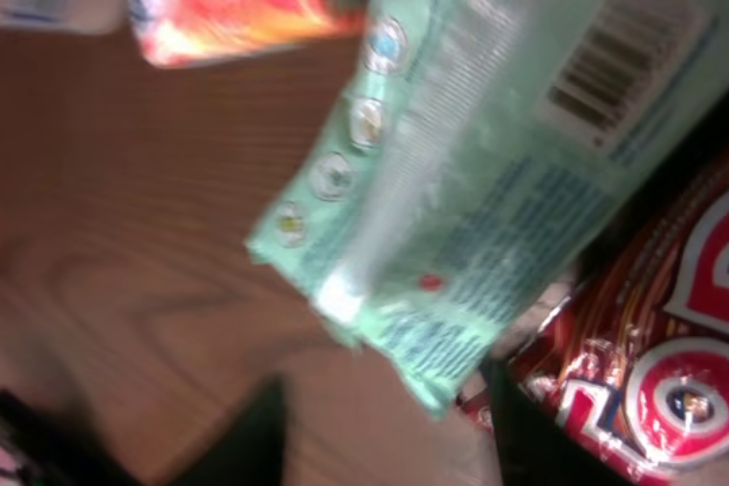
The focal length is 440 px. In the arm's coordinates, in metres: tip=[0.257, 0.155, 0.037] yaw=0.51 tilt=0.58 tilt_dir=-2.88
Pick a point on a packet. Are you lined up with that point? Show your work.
Packet: pixel (667, 366)
Spot straight below the gripper: (427, 351)
Error right in the picture ~ 0.052 m
Error up in the picture ~ 0.011 m, after correcting for the viewing angle (in raw pixels, the point is below the landing spot)
Picture right, in the arm's axes = (cos(yaw), sin(yaw)) = (cos(0.51), sin(0.51)) = (0.873, 0.488)
Picture up, in the arm's axes = (-sin(yaw), cos(yaw)) = (-0.488, 0.873)
Move = error right * picture right + error up * picture up = 0.052 * (0.873, 0.488) + 0.011 * (-0.488, 0.873) = (0.040, 0.035) m
Goal = tip + move = (0.257, 0.155) + (0.040, 0.035) = (0.297, 0.190) m
Distance to move = sqrt(0.040**2 + 0.035**2) = 0.053 m
Lined up (within 0.02 m)? 0.053 >= 0.02, so no
